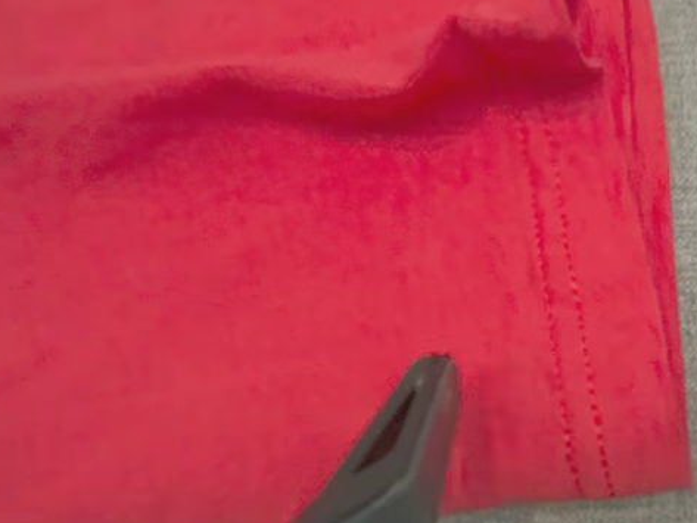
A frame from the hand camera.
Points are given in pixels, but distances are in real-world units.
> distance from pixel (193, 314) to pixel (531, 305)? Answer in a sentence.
It comes to 0.064 m.
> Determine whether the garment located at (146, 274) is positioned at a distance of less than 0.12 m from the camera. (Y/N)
N.
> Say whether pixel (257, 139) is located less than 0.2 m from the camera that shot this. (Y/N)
Y.
